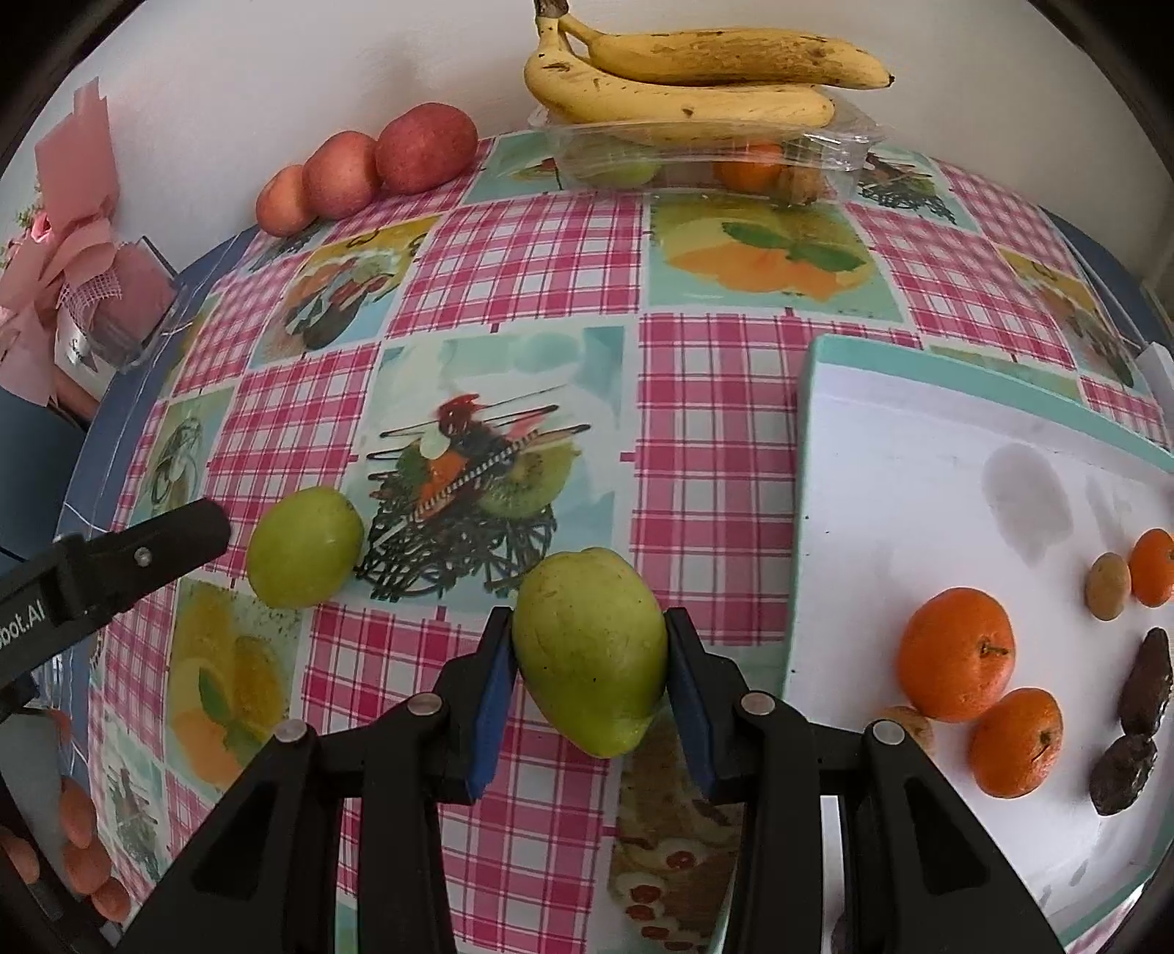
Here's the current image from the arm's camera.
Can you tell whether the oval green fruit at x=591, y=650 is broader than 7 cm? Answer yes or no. No.
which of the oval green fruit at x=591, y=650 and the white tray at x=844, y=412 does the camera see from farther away The white tray is further.
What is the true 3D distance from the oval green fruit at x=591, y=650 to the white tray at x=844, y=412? 0.122 m
